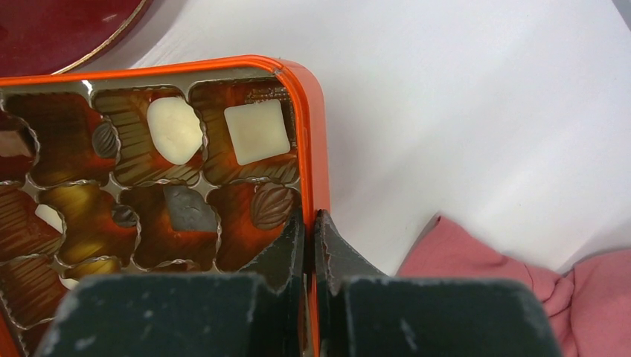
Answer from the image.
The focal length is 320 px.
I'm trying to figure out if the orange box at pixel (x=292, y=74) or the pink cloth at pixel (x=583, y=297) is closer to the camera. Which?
orange box

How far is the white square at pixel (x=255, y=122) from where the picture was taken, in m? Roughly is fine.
0.16

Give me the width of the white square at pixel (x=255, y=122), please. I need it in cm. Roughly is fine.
3

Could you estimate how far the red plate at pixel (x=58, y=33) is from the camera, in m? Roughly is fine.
0.23

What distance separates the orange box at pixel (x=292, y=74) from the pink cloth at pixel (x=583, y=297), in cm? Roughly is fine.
33

